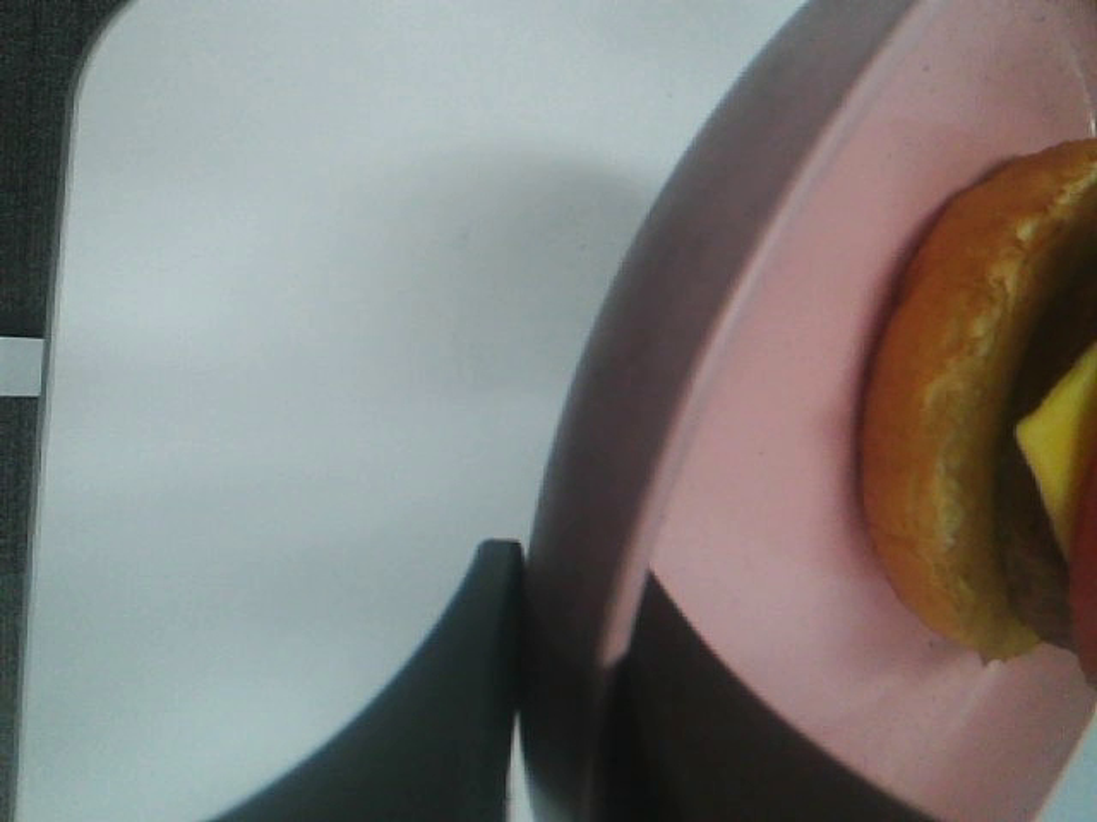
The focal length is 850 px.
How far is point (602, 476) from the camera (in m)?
0.092
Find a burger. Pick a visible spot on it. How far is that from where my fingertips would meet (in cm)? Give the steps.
Where the fingertips would meet: pixel (550, 601), depth ~ 12.0 cm
Burger: pixel (960, 446), depth ~ 15.2 cm
Ahead = object depth - fingertip depth = 15.2 - 12.0 = 3.2 cm
Right of the fingertips ~ 7.2 cm
Down from the fingertips ~ -1.9 cm
Straight-line distance = sqrt(ahead**2 + right**2 + down**2) = sqrt(3.2**2 + 7.2**2 + (-1.9)**2) = 8.1 cm
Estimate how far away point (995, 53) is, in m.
0.146
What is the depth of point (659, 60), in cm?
30.9
